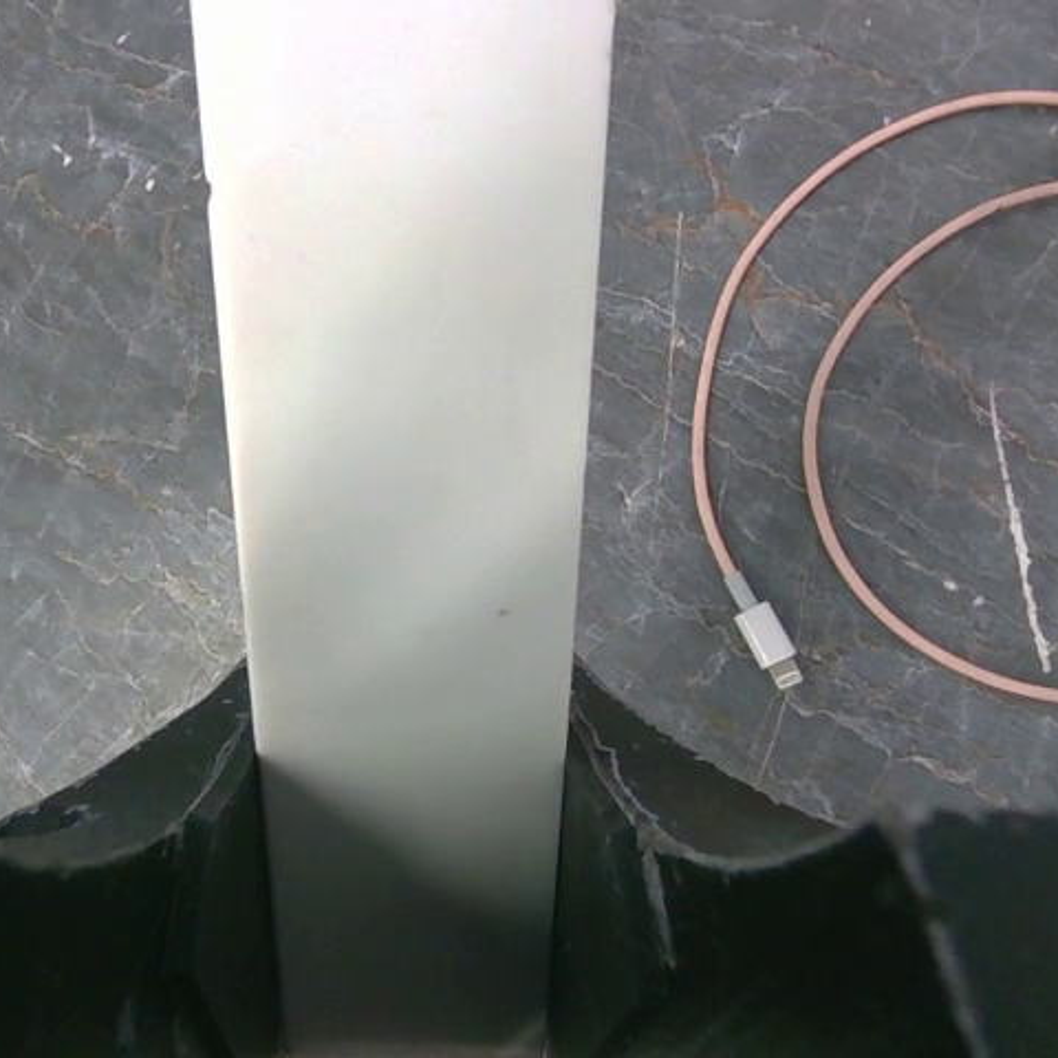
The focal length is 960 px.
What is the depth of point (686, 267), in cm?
25.1
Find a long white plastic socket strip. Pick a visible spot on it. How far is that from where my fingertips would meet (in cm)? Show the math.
Where the fingertips would meet: pixel (415, 639), depth: about 15.0 cm
Long white plastic socket strip: pixel (400, 115), depth: about 7.2 cm
Forward = object depth - fingertip depth = 7.2 - 15.0 = -7.8 cm
Right of the fingertips: about 0.0 cm
Down from the fingertips: about -4.8 cm
Straight-line distance = sqrt(forward^2 + right^2 + down^2) = sqrt((-7.8)^2 + 0.0^2 + (-4.8)^2) = 9.2 cm
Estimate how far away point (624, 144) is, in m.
0.260
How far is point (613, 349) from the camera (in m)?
0.252
